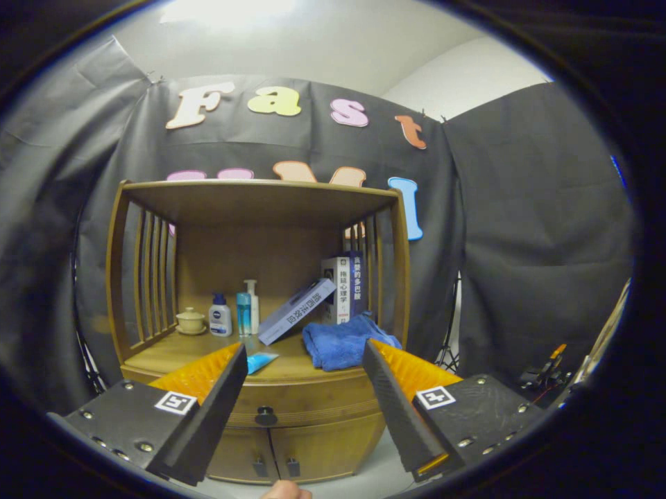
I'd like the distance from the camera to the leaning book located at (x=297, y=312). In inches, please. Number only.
20.6

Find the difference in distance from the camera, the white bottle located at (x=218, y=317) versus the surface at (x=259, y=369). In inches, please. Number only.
7.0

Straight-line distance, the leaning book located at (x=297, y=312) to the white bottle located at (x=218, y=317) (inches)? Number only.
8.8

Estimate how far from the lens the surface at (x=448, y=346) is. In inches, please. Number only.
41.3

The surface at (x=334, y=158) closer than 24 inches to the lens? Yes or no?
No.

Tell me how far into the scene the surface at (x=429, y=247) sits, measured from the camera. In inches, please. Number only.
37.0

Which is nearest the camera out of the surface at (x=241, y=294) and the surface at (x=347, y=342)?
surface at (x=347, y=342)

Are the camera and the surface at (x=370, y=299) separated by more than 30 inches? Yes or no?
No.

